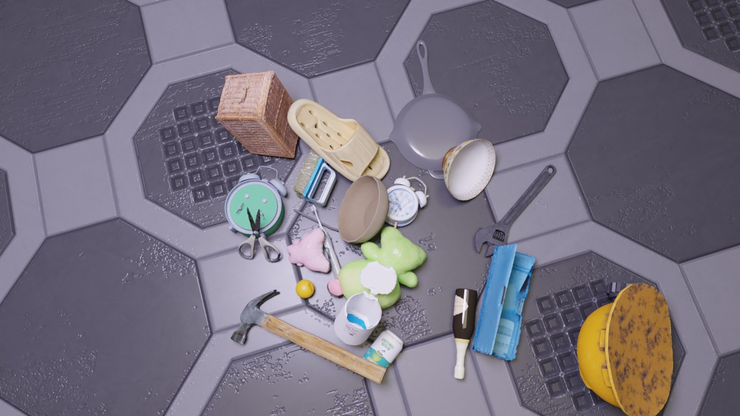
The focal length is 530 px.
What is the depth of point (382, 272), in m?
1.07
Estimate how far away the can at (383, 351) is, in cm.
110.2
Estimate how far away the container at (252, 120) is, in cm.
115.1
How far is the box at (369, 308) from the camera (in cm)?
104.5
